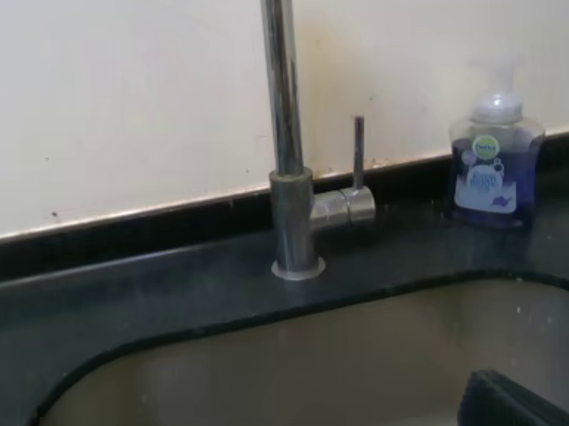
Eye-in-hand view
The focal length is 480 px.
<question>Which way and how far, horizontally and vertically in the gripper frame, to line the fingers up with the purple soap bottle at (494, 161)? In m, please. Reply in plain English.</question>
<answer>Move 0.248 m right and 0.095 m down.</answer>
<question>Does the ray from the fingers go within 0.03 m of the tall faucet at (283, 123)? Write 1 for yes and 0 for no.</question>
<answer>0</answer>
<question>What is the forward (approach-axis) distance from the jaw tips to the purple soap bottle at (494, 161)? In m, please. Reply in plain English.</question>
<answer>Roughly 0.363 m ahead of the tips.</answer>
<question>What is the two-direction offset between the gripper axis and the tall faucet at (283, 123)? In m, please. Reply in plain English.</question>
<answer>You'd move 0.041 m right and 0.045 m down.</answer>
